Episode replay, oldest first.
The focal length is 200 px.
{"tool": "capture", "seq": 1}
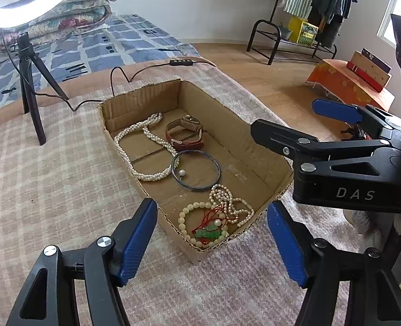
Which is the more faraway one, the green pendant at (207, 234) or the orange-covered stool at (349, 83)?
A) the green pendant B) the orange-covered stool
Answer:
B
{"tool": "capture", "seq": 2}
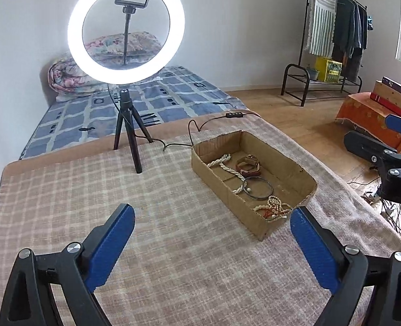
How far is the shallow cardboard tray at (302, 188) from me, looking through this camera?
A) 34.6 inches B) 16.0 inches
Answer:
B
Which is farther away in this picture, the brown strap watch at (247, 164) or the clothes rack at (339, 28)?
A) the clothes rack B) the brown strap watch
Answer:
A
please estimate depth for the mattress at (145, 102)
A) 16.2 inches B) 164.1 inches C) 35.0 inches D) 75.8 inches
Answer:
C
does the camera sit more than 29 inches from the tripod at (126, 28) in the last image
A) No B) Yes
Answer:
A
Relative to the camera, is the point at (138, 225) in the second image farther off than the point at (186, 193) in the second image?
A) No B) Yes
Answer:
A
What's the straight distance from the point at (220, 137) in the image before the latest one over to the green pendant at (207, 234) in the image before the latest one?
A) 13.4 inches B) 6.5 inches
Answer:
B
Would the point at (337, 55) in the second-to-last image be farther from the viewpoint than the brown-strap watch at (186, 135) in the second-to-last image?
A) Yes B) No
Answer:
A
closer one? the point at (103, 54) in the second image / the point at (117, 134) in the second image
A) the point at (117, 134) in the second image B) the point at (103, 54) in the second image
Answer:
A
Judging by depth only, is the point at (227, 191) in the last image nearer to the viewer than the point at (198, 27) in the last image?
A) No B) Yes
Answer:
B
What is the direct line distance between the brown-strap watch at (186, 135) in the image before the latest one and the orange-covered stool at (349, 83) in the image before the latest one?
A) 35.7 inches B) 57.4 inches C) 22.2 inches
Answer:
B
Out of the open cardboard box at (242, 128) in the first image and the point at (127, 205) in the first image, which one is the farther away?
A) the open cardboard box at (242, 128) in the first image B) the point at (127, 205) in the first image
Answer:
A
